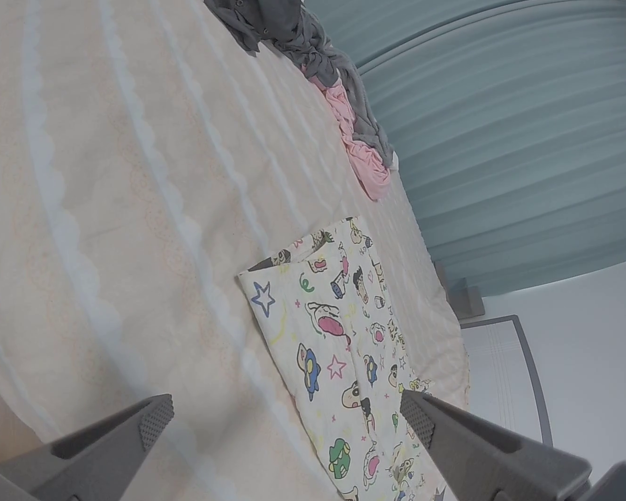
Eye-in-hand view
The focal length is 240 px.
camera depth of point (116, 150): 12.9cm.
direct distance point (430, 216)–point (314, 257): 151.0cm.
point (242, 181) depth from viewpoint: 22.9cm.
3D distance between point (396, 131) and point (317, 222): 138.7cm.
